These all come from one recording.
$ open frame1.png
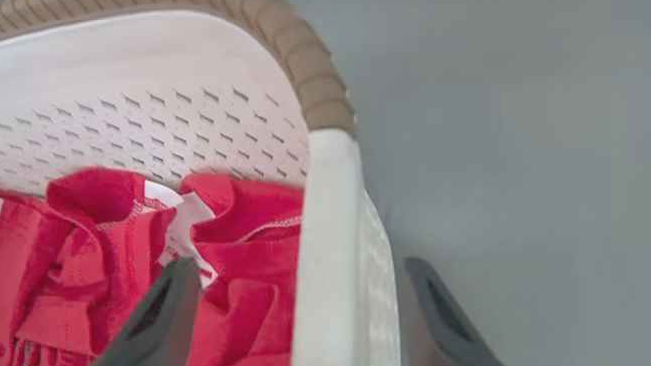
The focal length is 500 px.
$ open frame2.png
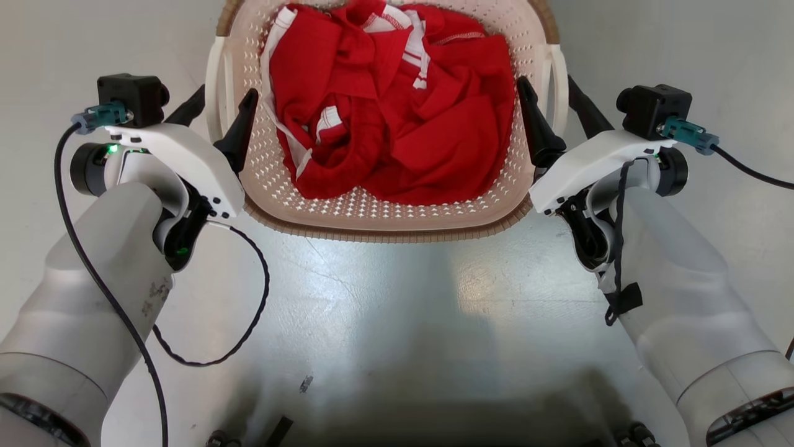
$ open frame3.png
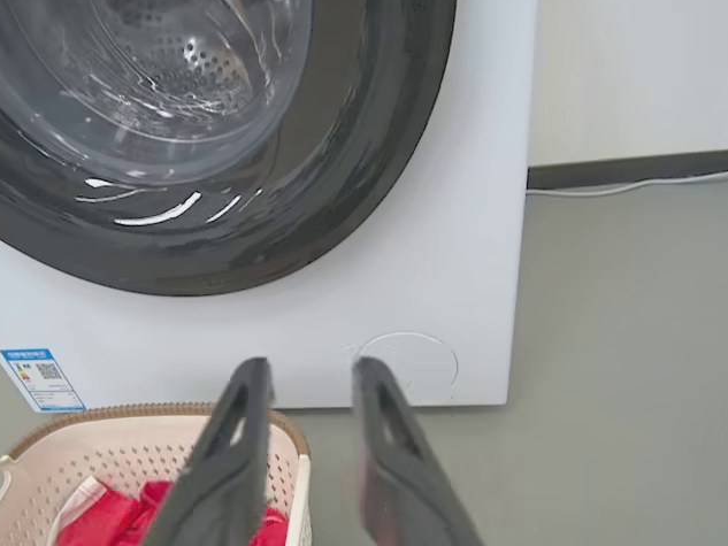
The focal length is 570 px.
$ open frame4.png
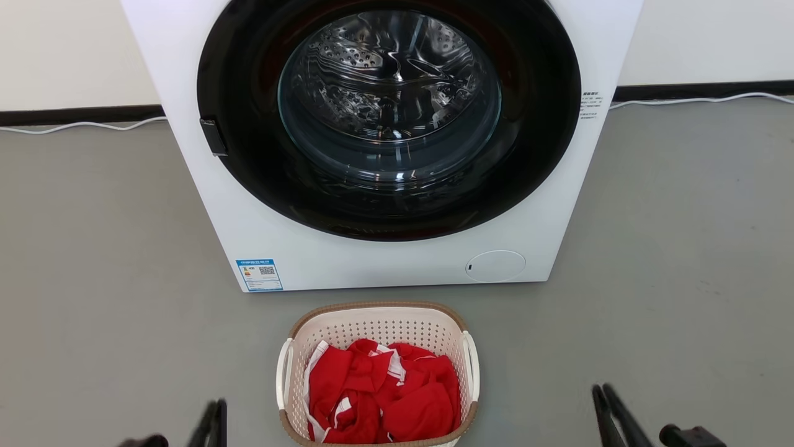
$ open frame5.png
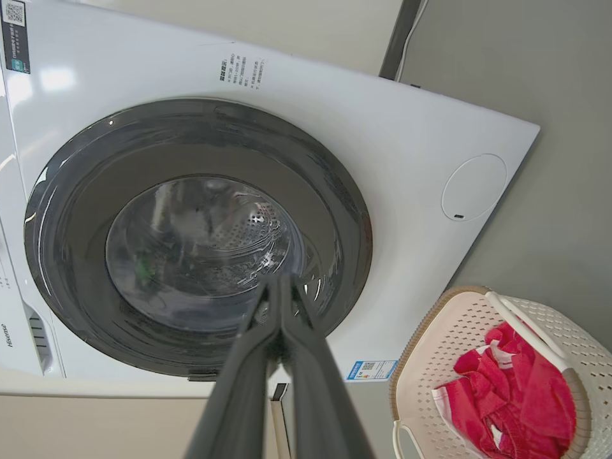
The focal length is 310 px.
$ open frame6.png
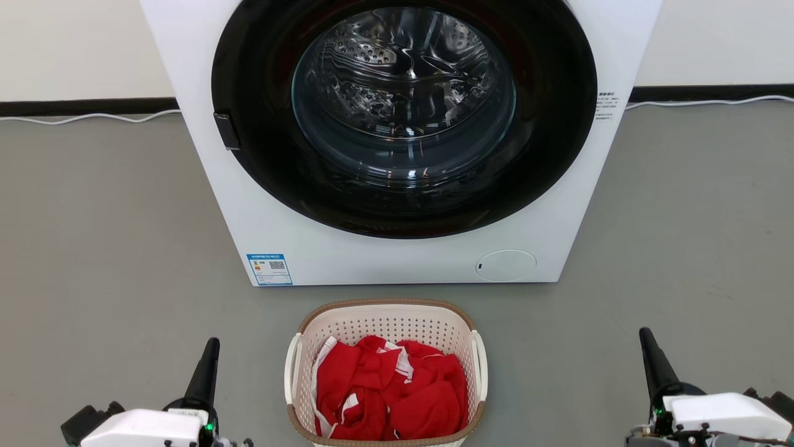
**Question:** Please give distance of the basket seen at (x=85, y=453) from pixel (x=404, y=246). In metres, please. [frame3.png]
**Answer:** 0.387

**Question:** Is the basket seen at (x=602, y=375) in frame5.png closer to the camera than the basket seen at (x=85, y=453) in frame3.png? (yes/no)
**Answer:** Yes

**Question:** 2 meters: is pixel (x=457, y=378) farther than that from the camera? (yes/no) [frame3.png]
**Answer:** No

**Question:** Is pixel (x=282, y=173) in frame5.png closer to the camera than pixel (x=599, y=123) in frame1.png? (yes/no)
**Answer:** No

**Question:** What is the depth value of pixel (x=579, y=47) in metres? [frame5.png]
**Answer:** 0.471

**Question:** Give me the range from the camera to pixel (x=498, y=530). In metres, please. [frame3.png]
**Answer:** 0.558

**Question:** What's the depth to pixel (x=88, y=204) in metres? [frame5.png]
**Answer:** 0.382

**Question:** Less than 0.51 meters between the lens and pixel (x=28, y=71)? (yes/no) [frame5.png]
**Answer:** Yes

